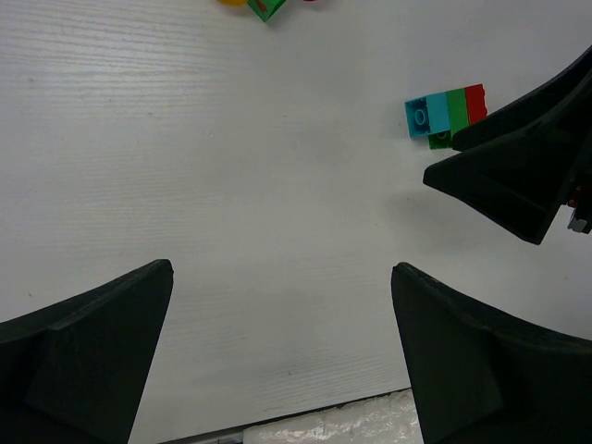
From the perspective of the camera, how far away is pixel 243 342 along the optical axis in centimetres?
30.8

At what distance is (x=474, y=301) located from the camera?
100mm

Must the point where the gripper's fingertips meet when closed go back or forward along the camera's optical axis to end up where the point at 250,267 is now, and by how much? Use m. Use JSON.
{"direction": "forward", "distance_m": 0.150}

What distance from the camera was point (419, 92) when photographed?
1.053 feet

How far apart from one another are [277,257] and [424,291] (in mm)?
201

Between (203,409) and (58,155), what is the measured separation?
0.753 ft

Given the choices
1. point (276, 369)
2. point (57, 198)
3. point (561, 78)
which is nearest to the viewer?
point (561, 78)

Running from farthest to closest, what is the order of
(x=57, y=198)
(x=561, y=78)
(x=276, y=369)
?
1. (x=276, y=369)
2. (x=57, y=198)
3. (x=561, y=78)

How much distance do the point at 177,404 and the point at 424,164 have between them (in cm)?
30.2

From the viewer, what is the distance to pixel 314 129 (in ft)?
0.980

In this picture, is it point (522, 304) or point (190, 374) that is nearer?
point (190, 374)

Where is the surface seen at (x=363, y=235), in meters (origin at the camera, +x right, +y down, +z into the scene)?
(0.064, 0.007, 0.326)

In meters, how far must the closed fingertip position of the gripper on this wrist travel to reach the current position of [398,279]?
0.048

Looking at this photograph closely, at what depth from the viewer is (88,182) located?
257 mm

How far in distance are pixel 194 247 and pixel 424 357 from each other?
211mm

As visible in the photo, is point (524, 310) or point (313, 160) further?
point (524, 310)

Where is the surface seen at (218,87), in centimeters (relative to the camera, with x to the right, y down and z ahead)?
(-5.6, -10.6, 27.3)

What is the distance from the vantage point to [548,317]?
0.407m

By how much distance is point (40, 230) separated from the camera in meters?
0.252

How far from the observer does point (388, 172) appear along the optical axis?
0.324m

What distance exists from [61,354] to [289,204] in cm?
23.3

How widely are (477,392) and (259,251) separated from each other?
0.231 metres

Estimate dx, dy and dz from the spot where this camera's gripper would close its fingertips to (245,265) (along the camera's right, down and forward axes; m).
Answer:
(-0.033, 0.014, 0.149)

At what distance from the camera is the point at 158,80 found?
26.0 cm

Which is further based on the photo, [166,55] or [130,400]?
[166,55]

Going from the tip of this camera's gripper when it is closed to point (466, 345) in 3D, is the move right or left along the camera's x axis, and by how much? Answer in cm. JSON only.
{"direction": "right", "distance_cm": 4.7}

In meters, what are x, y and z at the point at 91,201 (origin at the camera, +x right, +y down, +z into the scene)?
(-0.145, -0.019, 0.259)
